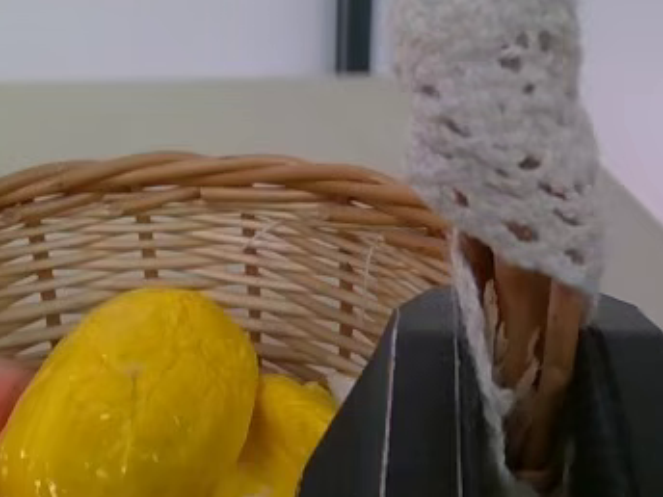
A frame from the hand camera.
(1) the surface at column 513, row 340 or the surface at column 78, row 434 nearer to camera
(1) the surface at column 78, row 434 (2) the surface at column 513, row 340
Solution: (2)
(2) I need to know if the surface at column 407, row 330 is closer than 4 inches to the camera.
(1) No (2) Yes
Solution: (2)
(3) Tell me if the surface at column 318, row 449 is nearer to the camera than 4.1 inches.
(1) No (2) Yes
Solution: (2)
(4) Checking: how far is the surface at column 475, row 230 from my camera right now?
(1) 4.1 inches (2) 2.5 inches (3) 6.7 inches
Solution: (2)
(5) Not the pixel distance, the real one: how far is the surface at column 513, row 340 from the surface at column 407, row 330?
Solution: 0.4 inches.
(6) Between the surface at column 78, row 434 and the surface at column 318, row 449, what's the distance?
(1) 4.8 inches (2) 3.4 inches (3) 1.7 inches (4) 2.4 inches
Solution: (1)
